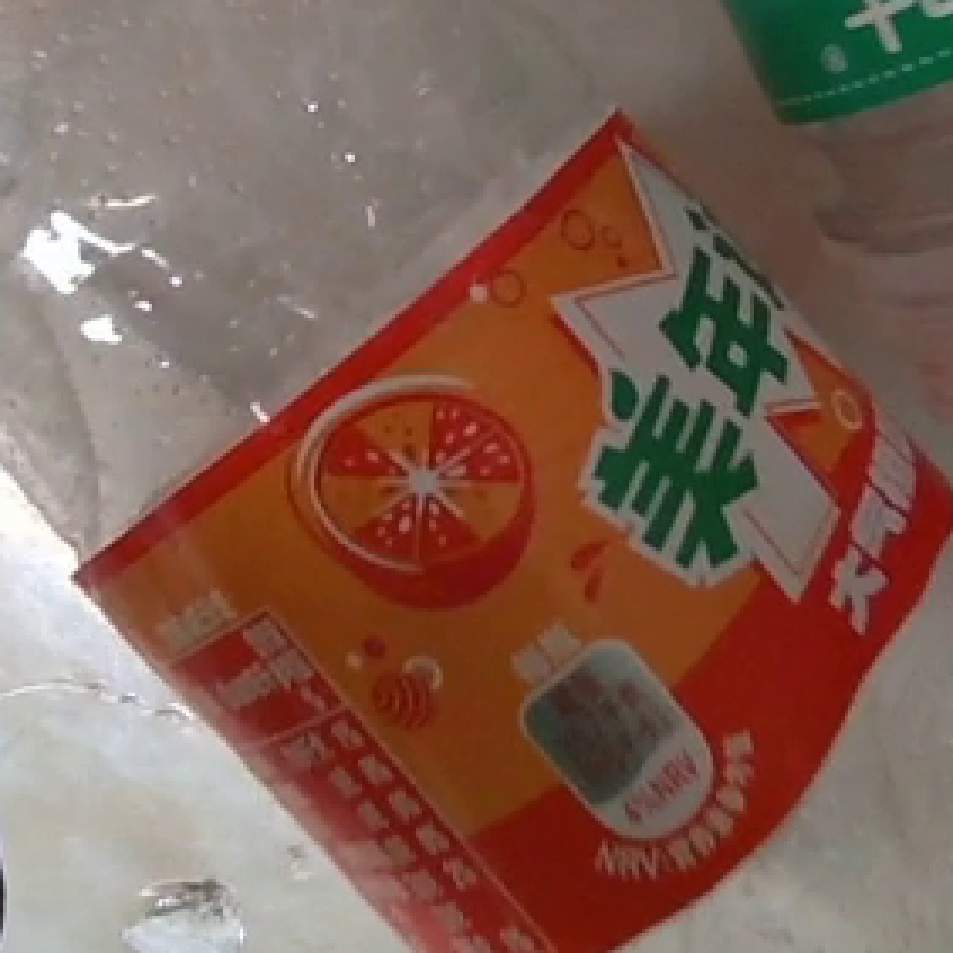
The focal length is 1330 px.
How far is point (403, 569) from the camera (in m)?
0.080
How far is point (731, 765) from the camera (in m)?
0.083
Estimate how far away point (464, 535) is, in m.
0.079
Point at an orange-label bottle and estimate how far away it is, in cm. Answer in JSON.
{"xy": [539, 606], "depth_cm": 8.0}
